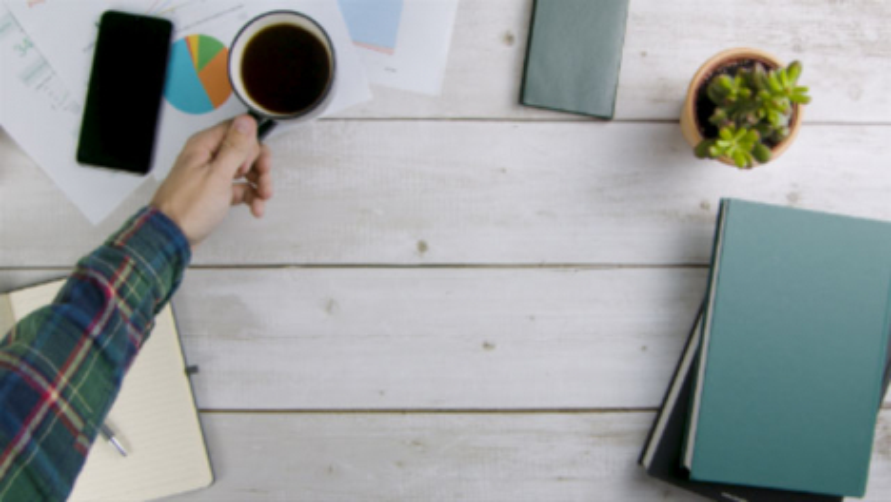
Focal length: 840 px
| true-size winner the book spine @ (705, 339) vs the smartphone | book spine |
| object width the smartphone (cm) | 6.5 |
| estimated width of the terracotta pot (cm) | 10.0 |
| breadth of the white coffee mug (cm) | 9.1 |
